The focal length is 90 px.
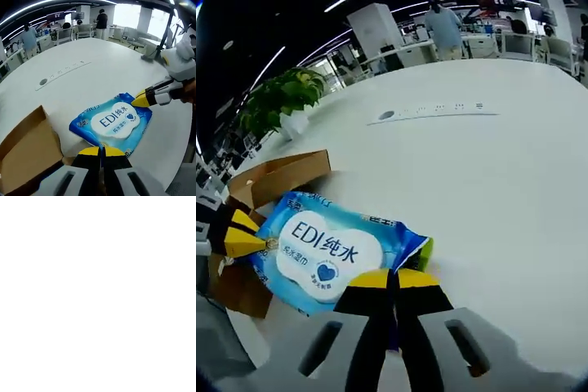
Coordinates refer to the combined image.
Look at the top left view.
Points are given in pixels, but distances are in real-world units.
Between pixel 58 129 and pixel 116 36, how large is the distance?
4539 millimetres

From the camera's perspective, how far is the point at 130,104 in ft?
0.652

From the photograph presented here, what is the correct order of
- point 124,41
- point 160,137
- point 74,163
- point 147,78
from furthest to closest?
1. point 124,41
2. point 147,78
3. point 160,137
4. point 74,163

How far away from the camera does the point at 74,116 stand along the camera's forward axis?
0.728 feet

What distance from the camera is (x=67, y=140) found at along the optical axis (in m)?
0.181

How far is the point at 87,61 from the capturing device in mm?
415

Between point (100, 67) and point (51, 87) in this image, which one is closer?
point (51, 87)

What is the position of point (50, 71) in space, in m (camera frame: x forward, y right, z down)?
(0.365, -0.231, -0.132)

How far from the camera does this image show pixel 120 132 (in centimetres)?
13.4

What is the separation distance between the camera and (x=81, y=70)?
360 mm

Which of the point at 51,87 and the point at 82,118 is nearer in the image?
the point at 82,118

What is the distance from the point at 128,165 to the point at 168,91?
0.141 metres

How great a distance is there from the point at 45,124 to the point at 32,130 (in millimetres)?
50

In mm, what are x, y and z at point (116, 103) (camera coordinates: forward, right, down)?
(190, 43, 12)

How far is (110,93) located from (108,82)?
0.050 m

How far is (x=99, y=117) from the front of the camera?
0.149m

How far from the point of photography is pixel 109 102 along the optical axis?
0.189 meters
